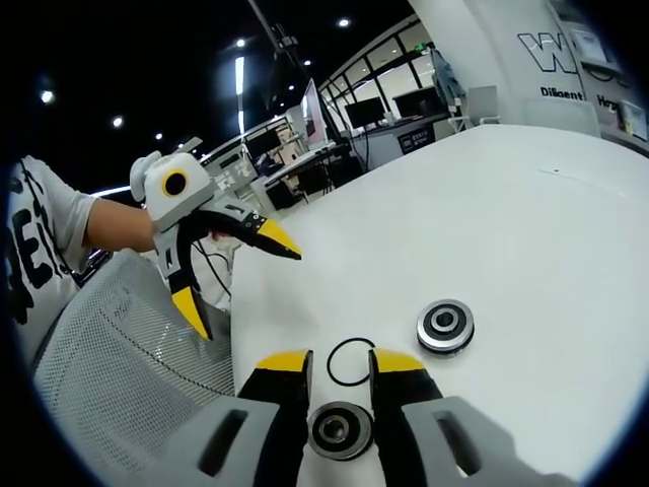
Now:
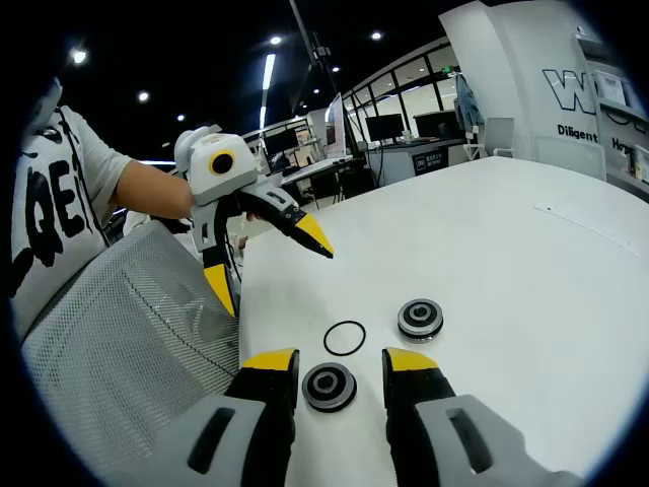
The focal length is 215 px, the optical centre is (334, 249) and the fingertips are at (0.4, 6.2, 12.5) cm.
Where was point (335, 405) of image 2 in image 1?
[349, 456]
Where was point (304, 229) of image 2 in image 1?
[267, 235]
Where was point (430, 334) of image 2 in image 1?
[460, 347]
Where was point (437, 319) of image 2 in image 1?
[467, 326]
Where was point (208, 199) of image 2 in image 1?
[168, 223]
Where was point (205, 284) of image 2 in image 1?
[177, 311]
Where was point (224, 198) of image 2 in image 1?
[184, 219]
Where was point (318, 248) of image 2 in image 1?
[285, 251]
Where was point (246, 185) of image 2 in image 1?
[204, 202]
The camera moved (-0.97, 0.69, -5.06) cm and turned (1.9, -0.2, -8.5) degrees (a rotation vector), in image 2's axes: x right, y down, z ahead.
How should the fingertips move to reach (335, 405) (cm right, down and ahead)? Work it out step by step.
In image 1: (349, 456)
Lens distortion: too large to triangulate
Depth ~ 12.6 cm
Right of the camera ~ 0.1 cm
Down from the camera ~ 11.3 cm
Offset = (right, down, depth) - fingertips = (0.1, 11.3, 12.6) - (0.4, 6.2, 12.5) = (-0.3, 5.1, 0.1) cm
Would closing now pinch that exact spot? no
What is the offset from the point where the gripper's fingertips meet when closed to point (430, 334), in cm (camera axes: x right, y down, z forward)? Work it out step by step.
In image 1: (460, 347)
Lens distortion: too large to triangulate
Depth ~ 16.1 cm
Right of the camera ~ 8.3 cm
Down from the camera ~ 7.3 cm
Offset = (right, down, depth) - fingertips = (8.3, 7.3, 16.1) - (0.4, 6.2, 12.5) = (7.9, 1.1, 3.6) cm
Would closing now pinch that exact spot? no
